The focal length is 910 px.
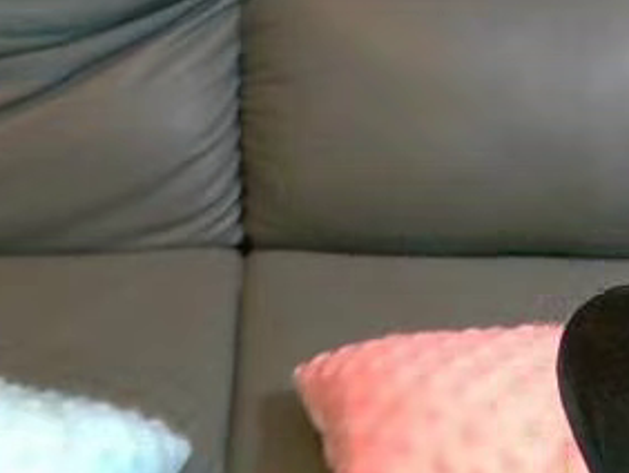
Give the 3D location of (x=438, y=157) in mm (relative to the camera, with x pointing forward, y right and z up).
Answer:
(708, 93, 60)

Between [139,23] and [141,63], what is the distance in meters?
0.03

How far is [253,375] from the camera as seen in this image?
1.949 ft

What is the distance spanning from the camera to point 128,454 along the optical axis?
43.3cm

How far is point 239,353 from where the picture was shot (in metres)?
0.62

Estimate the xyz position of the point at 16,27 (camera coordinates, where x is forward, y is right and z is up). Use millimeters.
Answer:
(657, -221, 155)

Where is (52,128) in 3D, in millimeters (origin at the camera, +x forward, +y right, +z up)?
(680, -201, 83)

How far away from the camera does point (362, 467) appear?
413 mm

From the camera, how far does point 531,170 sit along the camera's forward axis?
27.72 inches

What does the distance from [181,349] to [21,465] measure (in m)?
0.23

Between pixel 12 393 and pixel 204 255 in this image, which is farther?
pixel 204 255

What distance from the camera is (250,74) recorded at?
0.74 meters

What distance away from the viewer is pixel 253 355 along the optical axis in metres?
0.61

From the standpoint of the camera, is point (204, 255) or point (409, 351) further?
point (204, 255)

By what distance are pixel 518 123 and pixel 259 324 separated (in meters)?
0.25

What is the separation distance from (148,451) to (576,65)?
444mm

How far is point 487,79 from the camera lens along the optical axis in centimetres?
70.6

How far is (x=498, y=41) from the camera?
70.9cm

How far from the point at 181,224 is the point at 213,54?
0.14 m

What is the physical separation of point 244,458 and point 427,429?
0.15m
